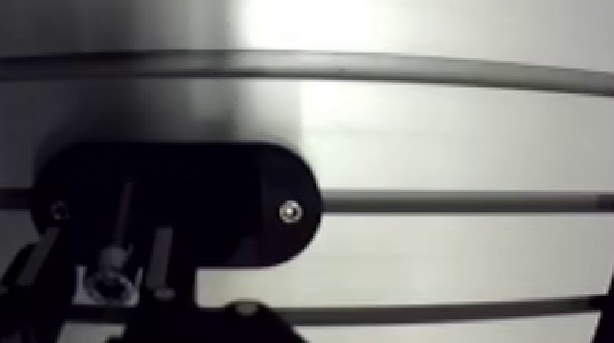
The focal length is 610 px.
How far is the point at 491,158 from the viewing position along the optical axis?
0.223m

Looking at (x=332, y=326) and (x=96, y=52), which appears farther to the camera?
(x=332, y=326)

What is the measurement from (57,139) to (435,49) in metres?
0.137

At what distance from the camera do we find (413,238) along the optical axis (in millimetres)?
231

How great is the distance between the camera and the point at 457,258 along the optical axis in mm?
236

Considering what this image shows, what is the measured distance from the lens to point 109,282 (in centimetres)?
16.5

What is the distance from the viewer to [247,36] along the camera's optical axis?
0.198 meters

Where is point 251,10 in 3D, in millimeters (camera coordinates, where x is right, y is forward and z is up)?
(-18, 195, 53)

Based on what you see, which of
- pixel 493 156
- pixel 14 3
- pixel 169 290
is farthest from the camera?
pixel 493 156

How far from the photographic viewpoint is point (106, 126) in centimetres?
20.2

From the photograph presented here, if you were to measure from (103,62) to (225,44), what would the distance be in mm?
44

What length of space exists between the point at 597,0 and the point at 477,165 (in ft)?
0.266

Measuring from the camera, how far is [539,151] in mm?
225

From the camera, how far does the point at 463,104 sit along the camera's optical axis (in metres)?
0.215

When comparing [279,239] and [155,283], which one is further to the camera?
[279,239]

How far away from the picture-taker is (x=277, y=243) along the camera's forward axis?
0.686 feet

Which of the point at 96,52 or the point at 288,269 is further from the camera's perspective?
the point at 288,269

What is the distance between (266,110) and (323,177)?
0.032m

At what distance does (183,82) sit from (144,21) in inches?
0.98

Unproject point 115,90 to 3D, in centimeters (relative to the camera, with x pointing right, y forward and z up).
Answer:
(-6.5, 19.9, 2.8)

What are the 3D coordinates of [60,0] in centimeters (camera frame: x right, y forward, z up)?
(-8.1, 18.5, 5.9)

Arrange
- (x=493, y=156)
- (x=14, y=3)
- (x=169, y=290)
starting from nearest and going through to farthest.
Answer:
1. (x=169, y=290)
2. (x=14, y=3)
3. (x=493, y=156)

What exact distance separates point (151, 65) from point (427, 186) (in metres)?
0.109
